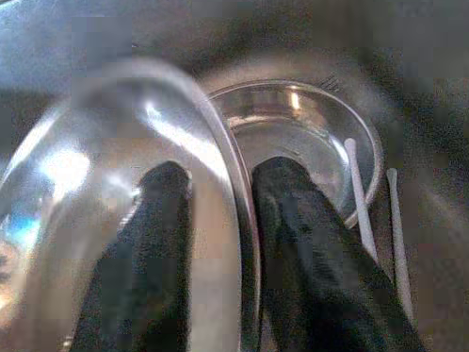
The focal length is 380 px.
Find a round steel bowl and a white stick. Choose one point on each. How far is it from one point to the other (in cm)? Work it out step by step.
Round steel bowl: at (289, 119), depth ≈ 30.7 cm
White stick: at (349, 145), depth ≈ 27.2 cm
Gap in the image plane ≈ 4.1 cm
Depth gap = 30.7 − 27.2 = 3.5 cm
Distance = √(gap in the image plane² + depth gap²) = √(4.1² + 3.5²) = 5.4 cm
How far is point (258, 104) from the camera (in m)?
0.320
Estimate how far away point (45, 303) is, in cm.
17.9
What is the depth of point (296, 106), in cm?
30.7
